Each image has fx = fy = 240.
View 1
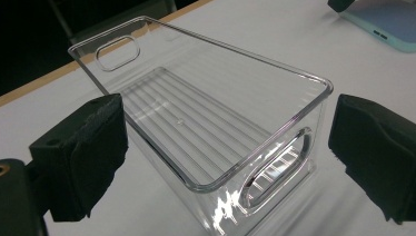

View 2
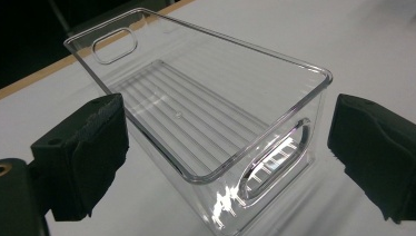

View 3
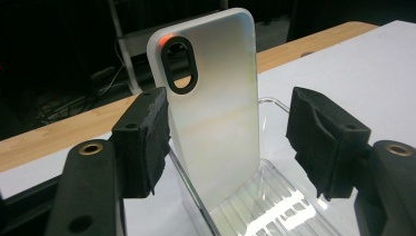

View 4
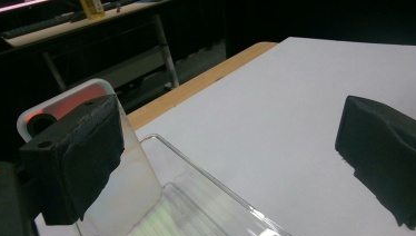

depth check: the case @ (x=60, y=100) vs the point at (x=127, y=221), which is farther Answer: the point at (x=127, y=221)
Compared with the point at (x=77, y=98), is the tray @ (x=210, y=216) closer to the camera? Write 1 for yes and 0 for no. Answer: 0
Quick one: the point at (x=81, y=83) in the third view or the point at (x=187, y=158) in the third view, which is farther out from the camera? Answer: the point at (x=81, y=83) in the third view
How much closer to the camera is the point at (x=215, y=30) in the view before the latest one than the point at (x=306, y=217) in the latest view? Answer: 3 inches
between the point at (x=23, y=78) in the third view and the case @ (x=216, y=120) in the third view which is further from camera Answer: the point at (x=23, y=78) in the third view
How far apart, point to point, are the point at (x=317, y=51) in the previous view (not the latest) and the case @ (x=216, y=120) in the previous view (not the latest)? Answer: 14 inches
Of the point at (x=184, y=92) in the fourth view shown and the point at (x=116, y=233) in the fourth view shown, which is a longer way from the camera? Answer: the point at (x=184, y=92) in the fourth view shown
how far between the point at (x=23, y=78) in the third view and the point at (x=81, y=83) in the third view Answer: 13 inches
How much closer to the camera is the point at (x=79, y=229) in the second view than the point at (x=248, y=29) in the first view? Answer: 8 inches
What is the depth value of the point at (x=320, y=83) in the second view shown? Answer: 5 inches
